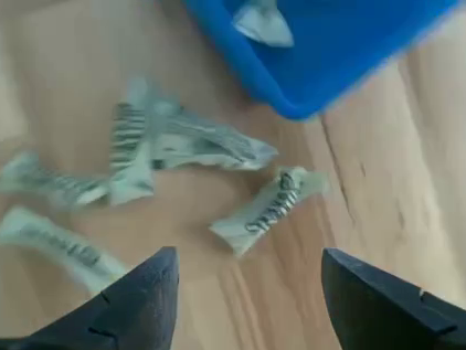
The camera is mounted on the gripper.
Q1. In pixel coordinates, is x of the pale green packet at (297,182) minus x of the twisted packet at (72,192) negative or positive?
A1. positive

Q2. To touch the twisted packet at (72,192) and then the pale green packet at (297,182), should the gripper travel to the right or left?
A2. right

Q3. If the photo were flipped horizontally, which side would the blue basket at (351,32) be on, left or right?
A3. left

